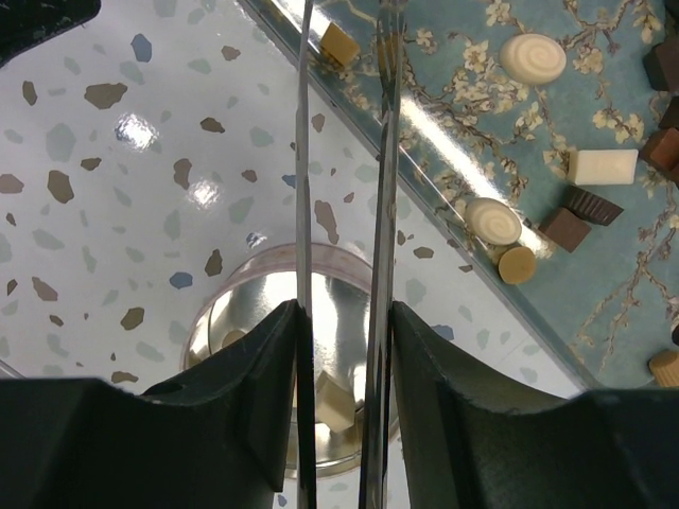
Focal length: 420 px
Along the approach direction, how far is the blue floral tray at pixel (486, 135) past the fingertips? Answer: 0.147 meters
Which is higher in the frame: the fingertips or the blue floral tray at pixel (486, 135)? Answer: the blue floral tray at pixel (486, 135)
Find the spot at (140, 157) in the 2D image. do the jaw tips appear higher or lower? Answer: lower
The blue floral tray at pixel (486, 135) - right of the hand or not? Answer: yes
